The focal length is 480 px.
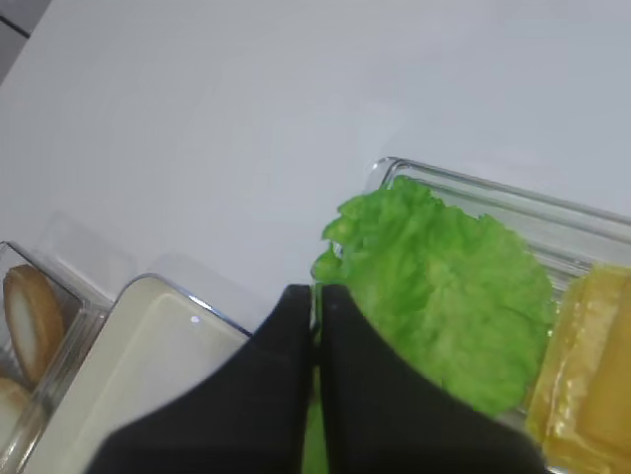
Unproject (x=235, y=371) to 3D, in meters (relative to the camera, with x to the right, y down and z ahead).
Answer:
(-0.013, 0.024, 0.077)

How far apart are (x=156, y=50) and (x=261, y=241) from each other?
26.0cm

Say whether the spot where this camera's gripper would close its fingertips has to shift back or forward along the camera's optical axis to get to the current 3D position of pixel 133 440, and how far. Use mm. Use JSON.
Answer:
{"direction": "back", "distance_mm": 69}

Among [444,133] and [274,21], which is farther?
[274,21]

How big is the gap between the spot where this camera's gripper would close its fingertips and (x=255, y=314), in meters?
0.235

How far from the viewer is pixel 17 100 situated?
1.911ft

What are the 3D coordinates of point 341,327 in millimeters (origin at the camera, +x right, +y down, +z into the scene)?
(5, 20, 94)

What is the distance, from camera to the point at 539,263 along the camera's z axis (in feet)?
0.830

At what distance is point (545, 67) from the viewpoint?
1.029 ft

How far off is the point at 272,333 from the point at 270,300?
0.260 m

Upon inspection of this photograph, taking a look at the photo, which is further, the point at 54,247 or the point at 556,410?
the point at 54,247

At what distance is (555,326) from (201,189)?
0.287 meters

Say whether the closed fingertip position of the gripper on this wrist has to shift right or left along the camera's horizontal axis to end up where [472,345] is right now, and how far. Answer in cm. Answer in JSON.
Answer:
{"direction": "right", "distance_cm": 8.0}

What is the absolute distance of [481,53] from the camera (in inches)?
13.25

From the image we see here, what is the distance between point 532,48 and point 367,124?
0.120m

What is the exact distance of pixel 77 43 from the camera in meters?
0.564

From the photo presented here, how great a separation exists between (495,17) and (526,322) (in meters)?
0.217

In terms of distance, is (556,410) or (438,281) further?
(438,281)

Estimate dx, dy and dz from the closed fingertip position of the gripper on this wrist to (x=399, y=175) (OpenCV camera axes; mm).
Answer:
(44, -50, 136)

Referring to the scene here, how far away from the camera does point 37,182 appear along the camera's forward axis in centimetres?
51.2

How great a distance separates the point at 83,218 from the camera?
0.463m

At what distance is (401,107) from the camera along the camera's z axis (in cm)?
35.1

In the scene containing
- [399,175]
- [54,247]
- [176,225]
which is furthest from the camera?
[54,247]

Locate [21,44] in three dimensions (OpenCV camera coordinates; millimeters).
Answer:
(-388, -231, 633)

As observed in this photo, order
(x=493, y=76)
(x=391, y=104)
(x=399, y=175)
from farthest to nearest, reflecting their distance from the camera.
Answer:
(x=391, y=104) > (x=493, y=76) > (x=399, y=175)

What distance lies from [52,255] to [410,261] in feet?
1.212

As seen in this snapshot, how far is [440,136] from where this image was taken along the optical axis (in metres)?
0.330
